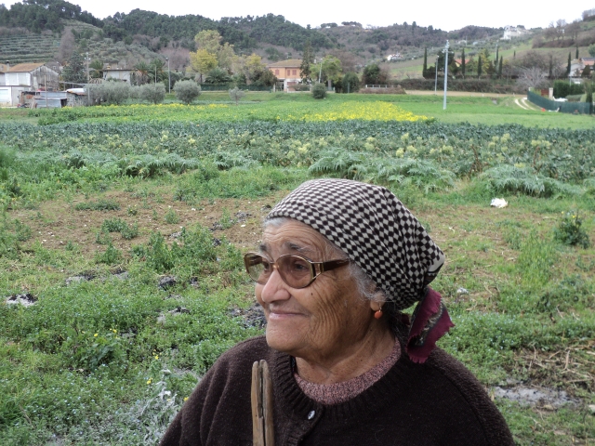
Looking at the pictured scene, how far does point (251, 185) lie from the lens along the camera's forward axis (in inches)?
439

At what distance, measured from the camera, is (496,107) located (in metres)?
54.5

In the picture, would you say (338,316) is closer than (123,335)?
Yes

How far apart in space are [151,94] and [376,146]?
4708 centimetres

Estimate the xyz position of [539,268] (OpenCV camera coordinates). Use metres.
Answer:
(2.47, 0.46, 6.36)

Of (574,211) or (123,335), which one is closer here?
(123,335)

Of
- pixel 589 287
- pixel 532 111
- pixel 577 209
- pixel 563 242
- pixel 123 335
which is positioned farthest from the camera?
pixel 532 111

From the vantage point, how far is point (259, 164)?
46.0 ft

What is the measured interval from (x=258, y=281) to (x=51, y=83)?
82.5 m

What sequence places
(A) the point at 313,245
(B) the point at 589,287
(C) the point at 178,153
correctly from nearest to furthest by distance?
(A) the point at 313,245 < (B) the point at 589,287 < (C) the point at 178,153

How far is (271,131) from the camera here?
2203 centimetres

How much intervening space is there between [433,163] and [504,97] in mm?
65468

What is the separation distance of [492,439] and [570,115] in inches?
1915

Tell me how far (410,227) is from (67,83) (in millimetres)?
79620

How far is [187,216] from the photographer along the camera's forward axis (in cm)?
931

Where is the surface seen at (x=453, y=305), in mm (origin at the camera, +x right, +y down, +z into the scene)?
(1364, 721, 5465)

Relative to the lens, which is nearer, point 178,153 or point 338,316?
point 338,316

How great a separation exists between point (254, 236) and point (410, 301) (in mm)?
6388

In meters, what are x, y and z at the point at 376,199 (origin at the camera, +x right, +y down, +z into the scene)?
(0.20, -0.06, 1.55)

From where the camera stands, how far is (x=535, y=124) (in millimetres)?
33312

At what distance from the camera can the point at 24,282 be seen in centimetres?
616

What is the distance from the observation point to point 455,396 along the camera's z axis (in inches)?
62.0

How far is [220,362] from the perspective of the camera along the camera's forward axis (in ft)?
5.95
